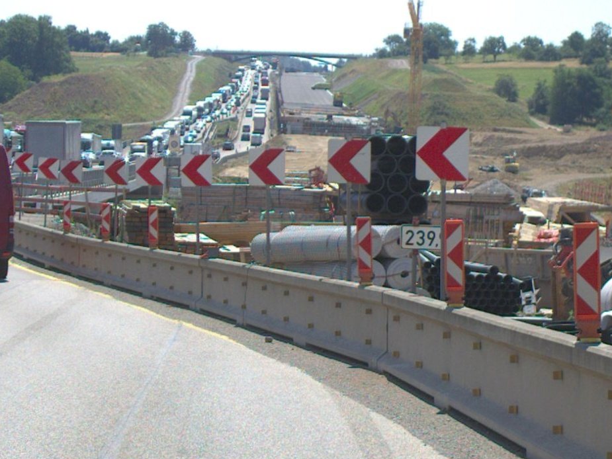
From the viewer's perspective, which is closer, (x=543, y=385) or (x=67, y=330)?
(x=543, y=385)

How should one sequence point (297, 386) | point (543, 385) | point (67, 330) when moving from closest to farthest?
point (543, 385) → point (297, 386) → point (67, 330)

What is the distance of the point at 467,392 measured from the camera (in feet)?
58.7

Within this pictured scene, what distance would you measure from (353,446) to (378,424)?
65.8 inches

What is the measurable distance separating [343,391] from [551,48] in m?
3.89

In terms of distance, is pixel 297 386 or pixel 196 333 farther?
pixel 196 333

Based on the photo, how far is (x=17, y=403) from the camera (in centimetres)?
1821

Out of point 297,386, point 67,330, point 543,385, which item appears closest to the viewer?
point 543,385

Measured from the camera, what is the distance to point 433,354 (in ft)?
66.3

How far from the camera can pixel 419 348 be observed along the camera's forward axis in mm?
20956

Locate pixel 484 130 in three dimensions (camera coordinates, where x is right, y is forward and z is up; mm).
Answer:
(1672, 21325, 921)

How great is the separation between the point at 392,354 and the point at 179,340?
523 centimetres

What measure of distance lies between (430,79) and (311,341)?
19.4 ft

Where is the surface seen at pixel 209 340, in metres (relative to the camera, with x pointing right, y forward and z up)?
(-1.15, 26.97, -1.32)

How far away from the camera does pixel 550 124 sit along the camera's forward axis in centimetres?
2130

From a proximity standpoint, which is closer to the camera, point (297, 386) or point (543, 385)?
point (543, 385)

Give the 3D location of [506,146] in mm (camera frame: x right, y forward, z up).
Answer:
(1886, 21466, 776)

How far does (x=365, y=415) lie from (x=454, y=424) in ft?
3.44

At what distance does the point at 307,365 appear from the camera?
23.0m

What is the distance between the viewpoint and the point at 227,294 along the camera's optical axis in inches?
1297

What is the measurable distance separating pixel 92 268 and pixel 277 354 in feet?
70.7

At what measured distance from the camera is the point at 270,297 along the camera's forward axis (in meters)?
29.6

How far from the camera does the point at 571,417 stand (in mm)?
14007
